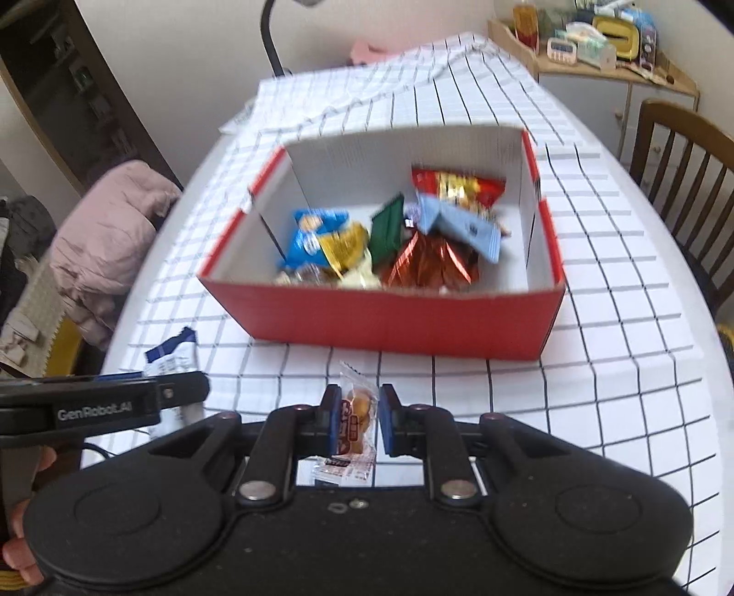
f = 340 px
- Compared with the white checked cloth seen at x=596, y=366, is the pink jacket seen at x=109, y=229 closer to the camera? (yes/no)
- no
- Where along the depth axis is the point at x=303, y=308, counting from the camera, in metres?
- Around 0.261 metres.
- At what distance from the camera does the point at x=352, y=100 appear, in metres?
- The point at x=352, y=100 sits about 0.661 metres away.
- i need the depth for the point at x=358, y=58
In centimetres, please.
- About 80.3 centimetres.
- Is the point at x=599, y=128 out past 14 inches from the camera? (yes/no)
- yes
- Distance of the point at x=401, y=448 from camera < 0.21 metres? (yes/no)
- yes
